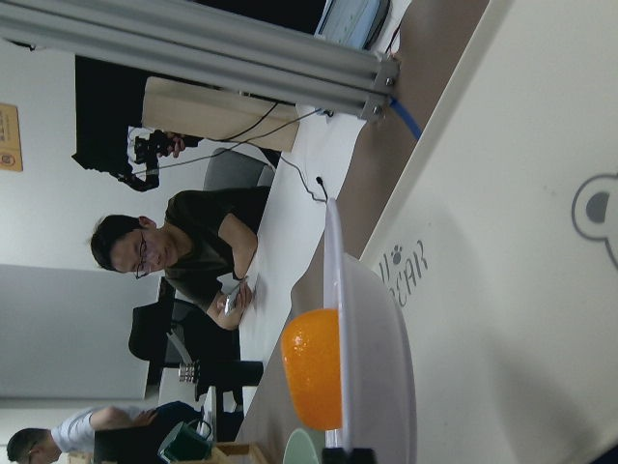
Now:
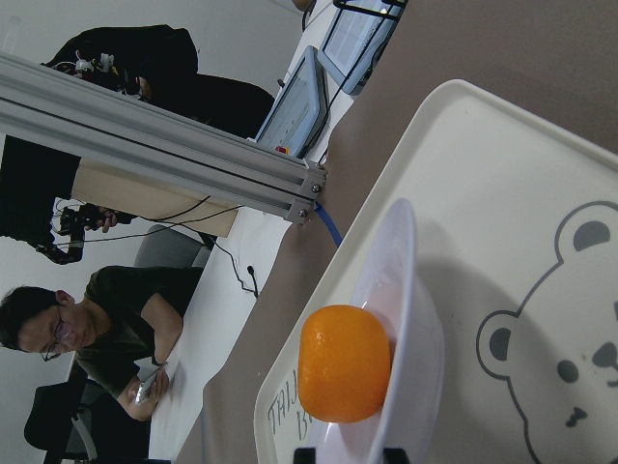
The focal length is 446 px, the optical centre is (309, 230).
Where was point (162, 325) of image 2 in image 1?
[239, 242]
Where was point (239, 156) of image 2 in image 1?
[310, 56]
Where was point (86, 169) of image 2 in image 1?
[152, 95]
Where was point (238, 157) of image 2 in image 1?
[308, 57]
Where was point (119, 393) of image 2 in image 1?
[207, 307]
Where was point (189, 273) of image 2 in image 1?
[257, 191]
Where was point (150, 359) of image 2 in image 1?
[231, 274]
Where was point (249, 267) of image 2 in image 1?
[318, 178]
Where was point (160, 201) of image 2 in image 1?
[225, 121]
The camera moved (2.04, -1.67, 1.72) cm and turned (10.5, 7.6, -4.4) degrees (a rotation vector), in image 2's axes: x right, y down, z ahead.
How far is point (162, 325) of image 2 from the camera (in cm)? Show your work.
Same point in image 1: (239, 242)
Lens distortion: small
Corrected for the turn = (239, 242) rotated by (-10.5, -7.6, 4.4) degrees = (170, 319)
Parallax in x = 170 - 162 = 8 px, too small to triangulate
Depth ≈ 142.3 cm
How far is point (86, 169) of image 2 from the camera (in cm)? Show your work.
Same point in image 1: (152, 95)
Lens distortion: small
Corrected for the turn = (152, 95) rotated by (-10.5, -7.6, 4.4) degrees = (98, 162)
Parallax in x = 98 - 86 = 12 px
Pixels from centre = 98 - 309 = -211 px
Depth = (focal length × move right - pixels from centre × move ahead) / parallax = (446 × 2.04 - (-211) × 1.72) / 12 = (909.84 - (-362.92)) / 12 = 1272.76 / 12 = 106.1 cm
